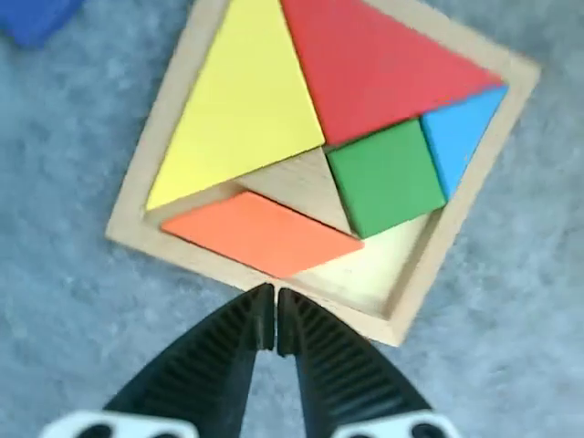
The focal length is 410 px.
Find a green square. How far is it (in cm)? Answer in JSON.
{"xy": [388, 173], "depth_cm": 15.0}
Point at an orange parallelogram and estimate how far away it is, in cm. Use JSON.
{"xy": [260, 233], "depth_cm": 15.2}
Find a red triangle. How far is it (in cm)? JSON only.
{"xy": [365, 64], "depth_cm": 14.2}
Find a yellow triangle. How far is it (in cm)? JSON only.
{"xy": [242, 100], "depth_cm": 14.1}
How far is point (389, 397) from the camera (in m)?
0.083
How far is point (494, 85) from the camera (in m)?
0.149
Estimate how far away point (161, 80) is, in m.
0.147
